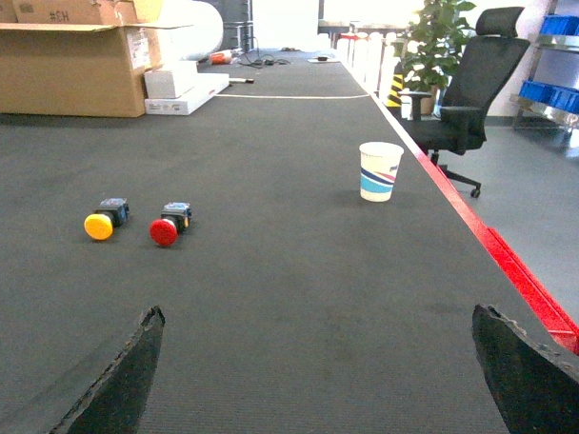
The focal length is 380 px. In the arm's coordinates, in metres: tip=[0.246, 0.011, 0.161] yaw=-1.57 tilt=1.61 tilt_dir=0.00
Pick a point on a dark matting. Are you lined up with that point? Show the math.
Dark matting: pixel (317, 304)
Going straight down, the gripper lands: below the picture
Gap right in the picture ≈ 0.028 m
Gap up in the picture ≈ 0.277 m
Picture right, in the arm's axes = (cos(yaw), sin(yaw)) = (cos(-1.57), sin(-1.57)) = (0.001, -1.000)
Picture up, in the arm's axes = (-sin(yaw), cos(yaw)) = (1.000, 0.001)
Move = gap right * picture right + gap up * picture up = 0.028 * (0.001, -1.000) + 0.277 * (1.000, 0.001) = (0.277, -0.028) m
Target = tip + move = (0.246, 0.011) + (0.277, -0.028) = (0.523, -0.017) m
Distance to move = sqrt(0.277^2 + (-0.028)^2) = 0.278 m
Lined up (within 0.02 m)? 0.278 >= 0.02, so no
